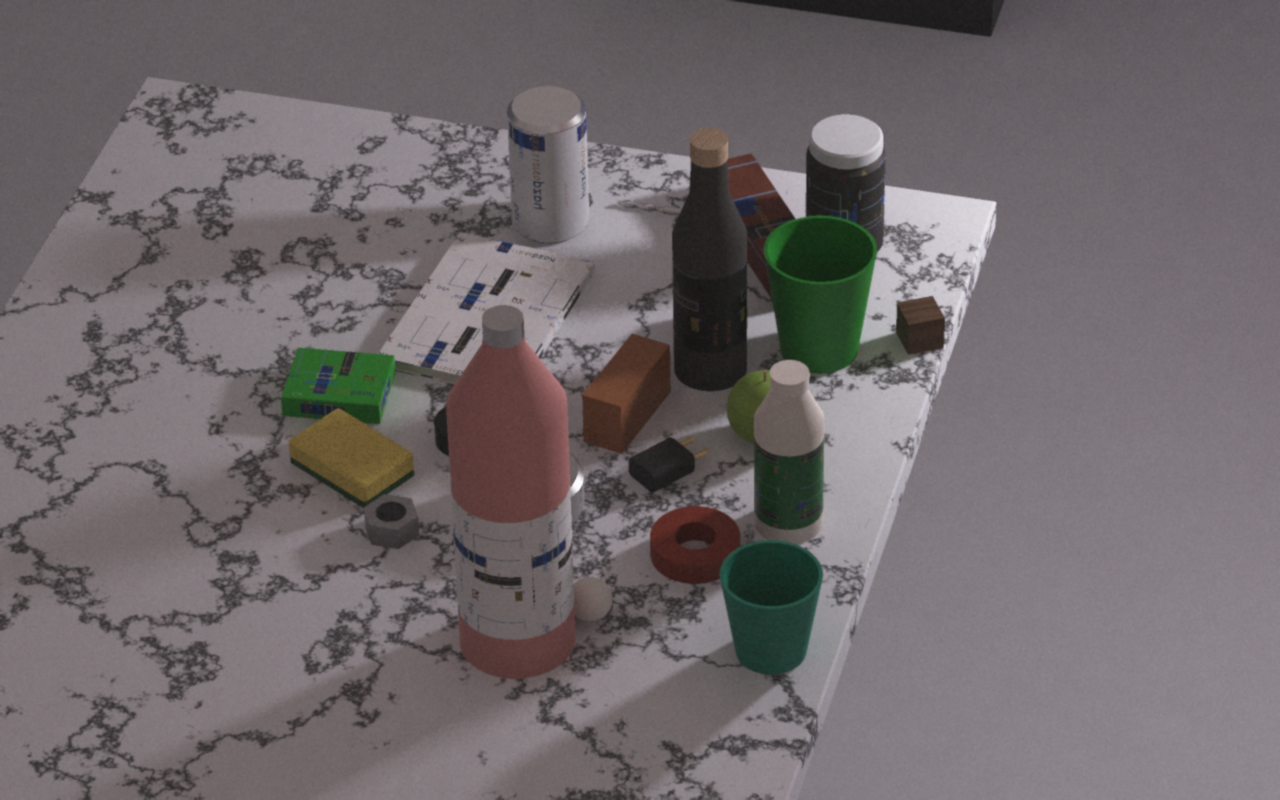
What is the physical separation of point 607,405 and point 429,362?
7.13 inches

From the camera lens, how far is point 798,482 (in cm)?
333.6

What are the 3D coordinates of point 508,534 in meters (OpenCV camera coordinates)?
(-0.096, 0.098, 3.170)

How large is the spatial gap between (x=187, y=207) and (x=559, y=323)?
36.6cm

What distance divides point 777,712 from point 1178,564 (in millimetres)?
1545

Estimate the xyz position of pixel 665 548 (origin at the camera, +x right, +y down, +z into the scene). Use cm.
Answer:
(2.0, 11.5, 334.4)

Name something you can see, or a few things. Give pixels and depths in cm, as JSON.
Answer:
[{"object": "book", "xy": [479, 286], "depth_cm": 361.6}, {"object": "block", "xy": [626, 393], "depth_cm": 344.4}]

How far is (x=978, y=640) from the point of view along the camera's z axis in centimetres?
460.7

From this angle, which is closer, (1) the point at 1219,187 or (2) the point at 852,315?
(2) the point at 852,315

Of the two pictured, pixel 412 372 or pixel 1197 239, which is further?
pixel 1197 239

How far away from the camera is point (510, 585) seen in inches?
126.03

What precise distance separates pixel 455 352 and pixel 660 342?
176mm

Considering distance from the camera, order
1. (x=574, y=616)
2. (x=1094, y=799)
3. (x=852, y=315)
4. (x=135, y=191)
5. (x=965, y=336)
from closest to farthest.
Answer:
1. (x=574, y=616)
2. (x=852, y=315)
3. (x=135, y=191)
4. (x=1094, y=799)
5. (x=965, y=336)

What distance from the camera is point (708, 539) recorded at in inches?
132.84

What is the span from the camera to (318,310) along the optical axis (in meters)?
3.613

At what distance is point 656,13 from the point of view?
18.142ft

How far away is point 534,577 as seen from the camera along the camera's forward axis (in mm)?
3201

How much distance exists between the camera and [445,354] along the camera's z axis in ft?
11.636
